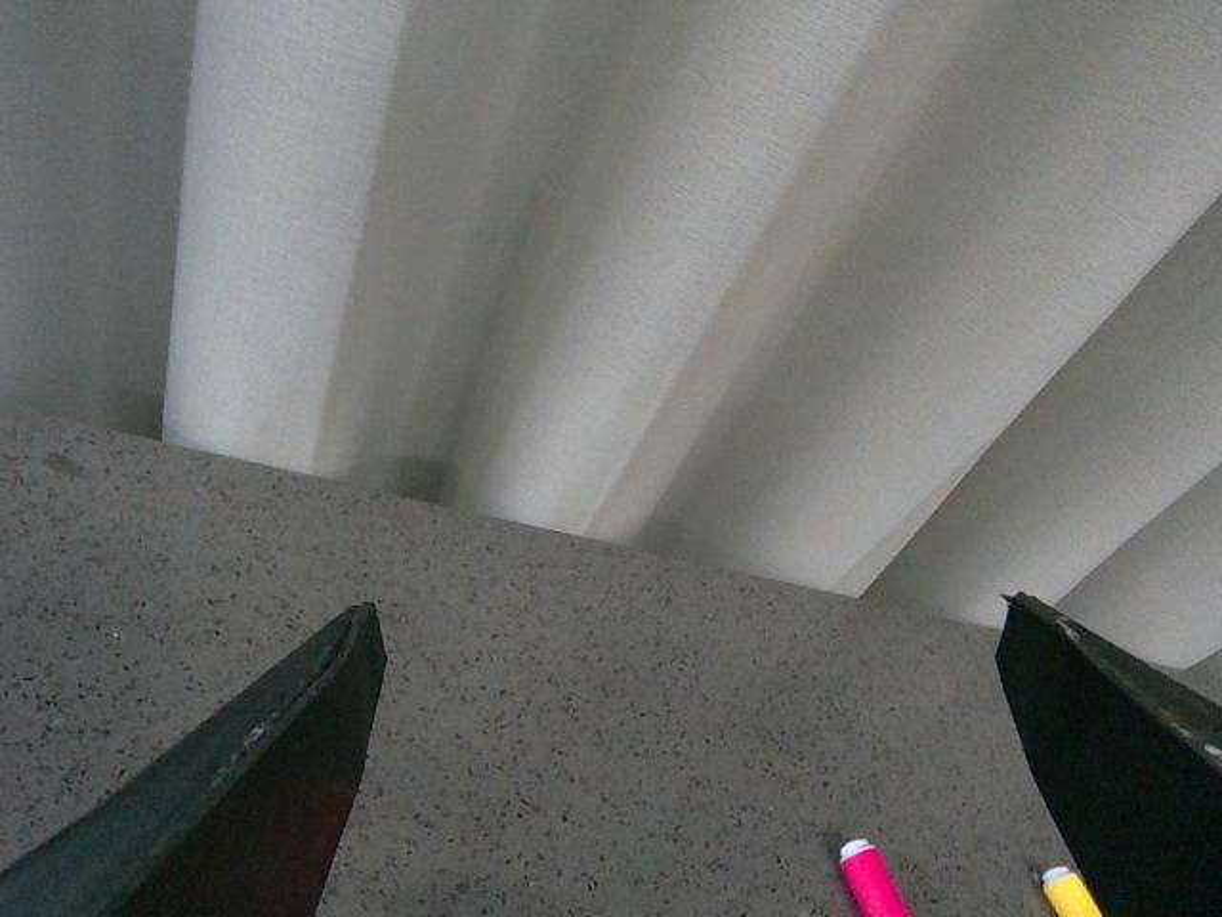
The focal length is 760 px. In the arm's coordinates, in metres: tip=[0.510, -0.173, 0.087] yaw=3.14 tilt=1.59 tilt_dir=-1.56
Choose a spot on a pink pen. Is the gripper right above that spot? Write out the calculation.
Pink pen: pixel (873, 885)
Going straight down, the gripper lands: below the image
Offset right in the image ~ 0.173 m
Offset up in the image ~ 0.101 m
Image right, in the arm's axes = (cos(yaw), sin(yaw)) = (cos(3.14), sin(3.14)) = (-1.000, 0.002)
Image up, in the arm's axes = (-sin(yaw), cos(yaw)) = (-0.002, -1.000)
Move = offset right * image right + offset up * image up = 0.173 * (-1.000, 0.002) + 0.101 * (-0.002, -1.000) = (-0.173, -0.101) m
Target = tip + move = (0.510, -0.173) + (-0.173, -0.101) = (0.337, -0.274) m
Distance to move = sqrt((-0.173)**2 + (-0.101)**2) = 0.200 m
Lined up (within 0.02 m)? 0.200 >= 0.02, so no
